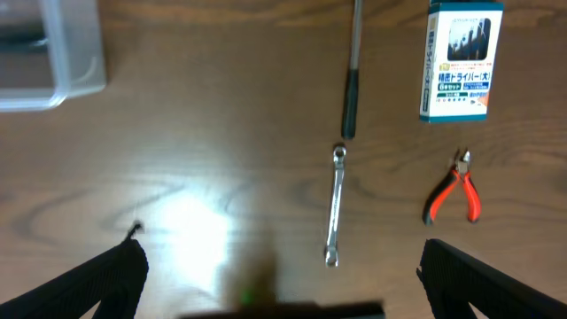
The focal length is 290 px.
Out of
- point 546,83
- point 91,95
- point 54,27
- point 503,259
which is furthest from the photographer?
point 503,259

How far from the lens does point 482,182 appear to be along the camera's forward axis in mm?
395

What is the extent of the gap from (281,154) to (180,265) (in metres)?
0.197

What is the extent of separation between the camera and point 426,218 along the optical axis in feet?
1.281

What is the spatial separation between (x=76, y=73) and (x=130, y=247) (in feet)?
0.999

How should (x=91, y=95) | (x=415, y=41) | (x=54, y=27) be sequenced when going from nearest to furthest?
(x=54, y=27) < (x=91, y=95) < (x=415, y=41)

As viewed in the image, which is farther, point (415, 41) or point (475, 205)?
point (475, 205)

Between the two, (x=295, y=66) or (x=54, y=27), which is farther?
(x=295, y=66)

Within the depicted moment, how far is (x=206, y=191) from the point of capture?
0.354 meters

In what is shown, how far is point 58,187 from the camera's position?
0.332 metres

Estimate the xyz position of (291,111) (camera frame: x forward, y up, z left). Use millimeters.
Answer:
(341, 56, -13)

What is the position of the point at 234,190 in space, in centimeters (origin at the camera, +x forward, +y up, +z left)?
(35.7, -4.0, 5.8)

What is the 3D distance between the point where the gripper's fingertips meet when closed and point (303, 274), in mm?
331

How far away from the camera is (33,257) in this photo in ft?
1.146

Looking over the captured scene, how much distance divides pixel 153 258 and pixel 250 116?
0.724 ft

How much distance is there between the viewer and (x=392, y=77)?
0.344m

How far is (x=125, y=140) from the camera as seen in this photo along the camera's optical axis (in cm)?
32.8

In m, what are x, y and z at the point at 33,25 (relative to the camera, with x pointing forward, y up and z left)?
(0.289, 0.135, 0.251)

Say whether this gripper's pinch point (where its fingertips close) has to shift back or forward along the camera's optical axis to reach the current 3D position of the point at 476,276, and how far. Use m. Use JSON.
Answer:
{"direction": "back", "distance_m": 0.022}

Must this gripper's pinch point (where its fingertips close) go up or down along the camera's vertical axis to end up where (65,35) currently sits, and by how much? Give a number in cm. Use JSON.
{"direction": "up", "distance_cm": 12.9}

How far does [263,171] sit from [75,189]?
22.2 centimetres

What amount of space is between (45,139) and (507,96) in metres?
0.560

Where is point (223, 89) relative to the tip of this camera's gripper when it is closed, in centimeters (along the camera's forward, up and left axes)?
(23.1, 11.3, 6.5)

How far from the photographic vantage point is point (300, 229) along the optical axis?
1.251ft

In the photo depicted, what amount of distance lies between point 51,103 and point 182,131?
0.427 feet

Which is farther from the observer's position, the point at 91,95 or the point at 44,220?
the point at 44,220

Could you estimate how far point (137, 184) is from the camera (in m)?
0.342
